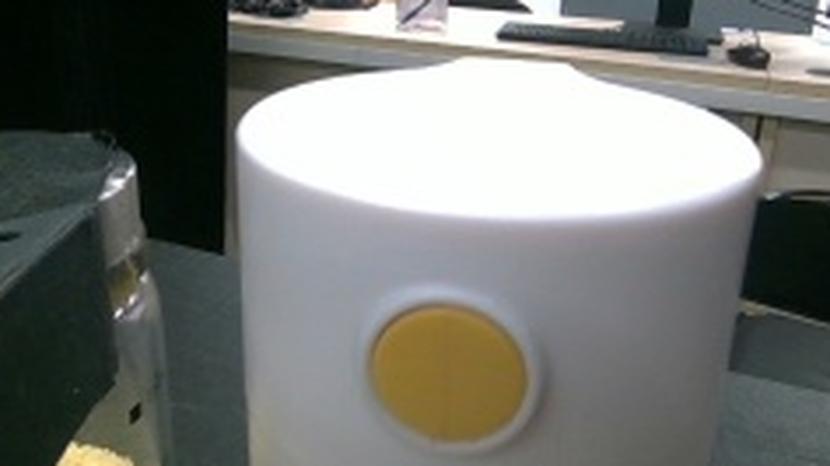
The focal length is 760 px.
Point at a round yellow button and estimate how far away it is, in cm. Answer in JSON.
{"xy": [446, 366], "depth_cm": 6.6}
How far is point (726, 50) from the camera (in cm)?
152.0
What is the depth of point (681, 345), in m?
0.071
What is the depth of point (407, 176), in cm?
6.9
